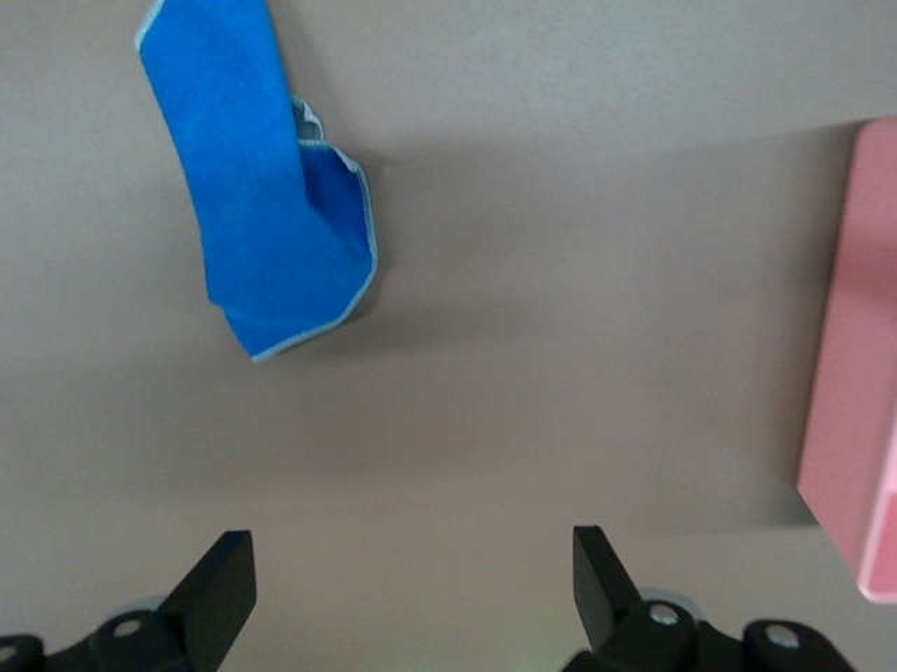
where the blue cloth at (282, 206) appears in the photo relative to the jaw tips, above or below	above
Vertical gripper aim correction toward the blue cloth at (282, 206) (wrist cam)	up
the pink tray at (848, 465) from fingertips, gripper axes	right by 29.2 centimetres, down by 5.5 centimetres and forward by 20.7 centimetres
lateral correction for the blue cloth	left by 10.2 centimetres
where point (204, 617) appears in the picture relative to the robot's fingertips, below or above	below
